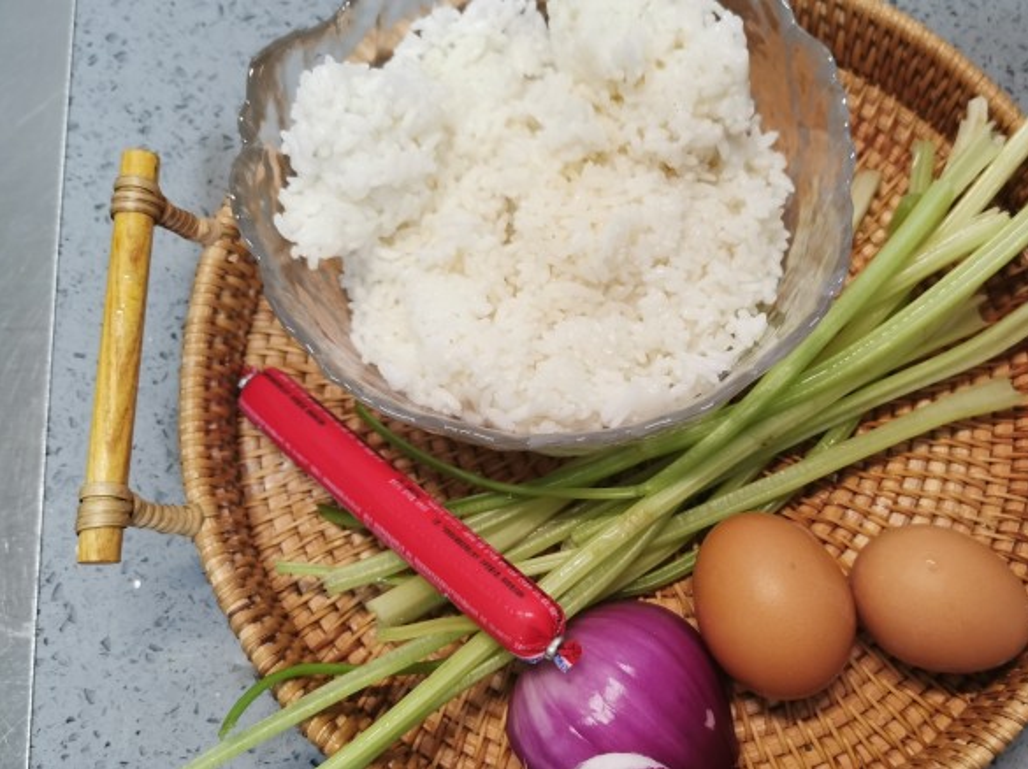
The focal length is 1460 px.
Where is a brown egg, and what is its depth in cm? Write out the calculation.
Location: (774, 606)
Opposite edges: (728, 518), (816, 692)
Span in the image = √((816 − 728)² + (692 − 518)²) = 195 px
Real span ≈ 5.7 cm
Depth = focal length × real span ÷ span in the image = 1460 × 5.7 ÷ 195 = 42.7 cm
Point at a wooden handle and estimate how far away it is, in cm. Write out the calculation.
Location: (118, 360)
Opposite edges: (97, 560), (143, 150)
Span in the image = √((143 − 97)² + (560 − 150)²) = 413 px
Real span ≈ 12.2 cm
Depth = focal length × real span ÷ span in the image = 1460 × 12.2 ÷ 413 = 43.1 cm
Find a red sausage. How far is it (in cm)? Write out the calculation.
Location: (410, 520)
Opposite edges: (245, 380), (571, 661)
Span in the image = √((571 − 245)² + (661 − 380)²) = 430 px
Real span ≈ 12.9 cm
Depth = focal length × real span ÷ span in the image = 1460 × 12.9 ÷ 430 = 43.8 cm
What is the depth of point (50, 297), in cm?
53.3
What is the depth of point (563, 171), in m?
0.442
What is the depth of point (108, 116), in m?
0.548
